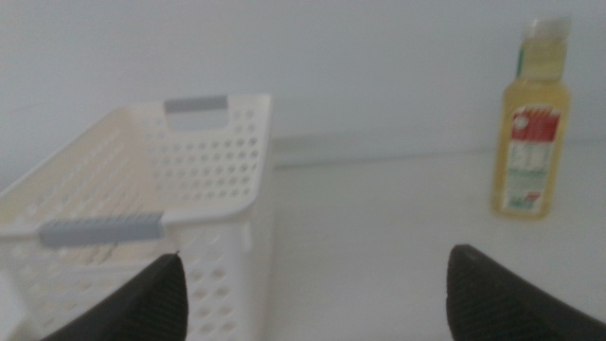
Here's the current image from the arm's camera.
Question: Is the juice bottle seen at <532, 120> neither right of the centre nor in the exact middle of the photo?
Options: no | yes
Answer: no

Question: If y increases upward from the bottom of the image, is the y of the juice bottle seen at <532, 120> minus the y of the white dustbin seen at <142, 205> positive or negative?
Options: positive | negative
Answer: positive

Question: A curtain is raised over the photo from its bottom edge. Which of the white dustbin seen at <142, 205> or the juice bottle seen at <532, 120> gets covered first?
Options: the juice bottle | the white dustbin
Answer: the white dustbin

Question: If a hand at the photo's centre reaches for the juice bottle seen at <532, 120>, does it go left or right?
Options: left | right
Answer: right

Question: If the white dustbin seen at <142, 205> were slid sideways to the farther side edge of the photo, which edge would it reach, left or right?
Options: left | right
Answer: right

